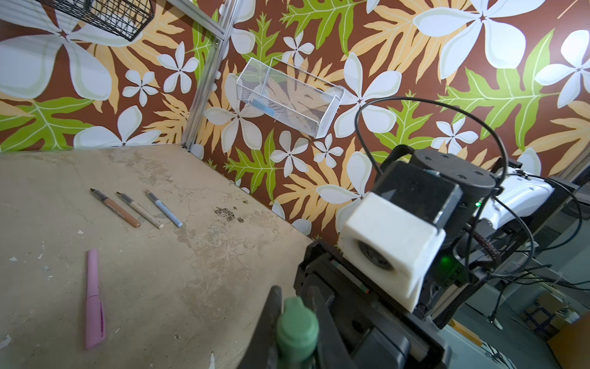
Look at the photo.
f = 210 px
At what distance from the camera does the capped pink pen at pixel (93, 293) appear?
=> It's about 26.7 cm away.
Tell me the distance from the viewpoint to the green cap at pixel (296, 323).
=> It's about 6.0 cm away.
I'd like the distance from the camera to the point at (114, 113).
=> Roughly 54.1 cm.
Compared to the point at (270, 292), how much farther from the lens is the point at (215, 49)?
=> About 61.2 cm.
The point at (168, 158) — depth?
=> That's 63.8 cm.
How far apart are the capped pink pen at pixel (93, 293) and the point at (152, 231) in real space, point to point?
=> Just about 14.0 cm.
